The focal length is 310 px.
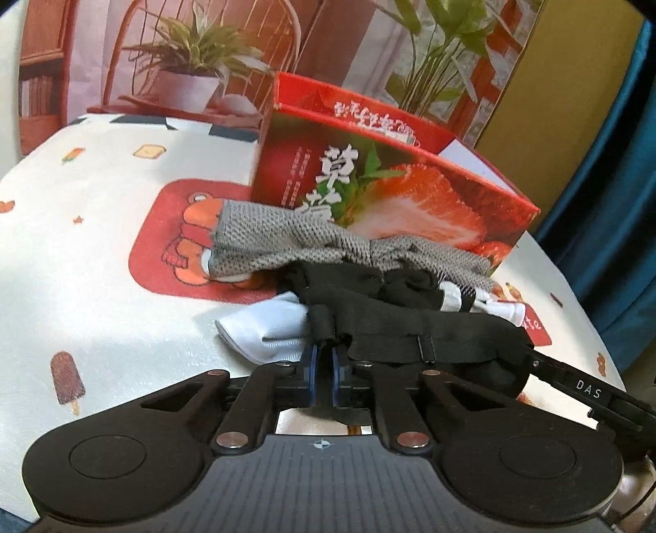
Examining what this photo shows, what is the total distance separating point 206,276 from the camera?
0.729 ft

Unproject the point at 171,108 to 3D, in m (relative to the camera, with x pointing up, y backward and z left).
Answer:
(0.362, -0.517, 0.317)

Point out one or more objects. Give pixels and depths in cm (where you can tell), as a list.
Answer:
- black fabric band (410,332)
- red strawberry-printed box (390,185): 23.5 cm
- white sock (263,328): 17.5 cm

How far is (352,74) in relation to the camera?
52.0cm

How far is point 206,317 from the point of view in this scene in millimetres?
196

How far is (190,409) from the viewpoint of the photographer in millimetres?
69

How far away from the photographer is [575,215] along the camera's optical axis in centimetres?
56.4

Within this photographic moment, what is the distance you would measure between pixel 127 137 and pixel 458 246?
455mm

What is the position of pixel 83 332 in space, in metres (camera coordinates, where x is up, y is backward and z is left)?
(-0.034, -0.152, 0.153)

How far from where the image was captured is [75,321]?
6.08 inches

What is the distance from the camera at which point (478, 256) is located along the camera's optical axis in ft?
0.969

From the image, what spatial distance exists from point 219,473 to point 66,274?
21.8 cm

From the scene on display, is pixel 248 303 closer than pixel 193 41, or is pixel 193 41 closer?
pixel 248 303

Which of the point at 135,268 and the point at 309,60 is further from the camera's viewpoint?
the point at 309,60

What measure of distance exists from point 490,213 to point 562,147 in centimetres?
62.9

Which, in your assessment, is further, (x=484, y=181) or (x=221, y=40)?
(x=221, y=40)

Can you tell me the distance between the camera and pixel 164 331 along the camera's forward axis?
0.177m

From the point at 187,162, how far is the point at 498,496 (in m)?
0.400
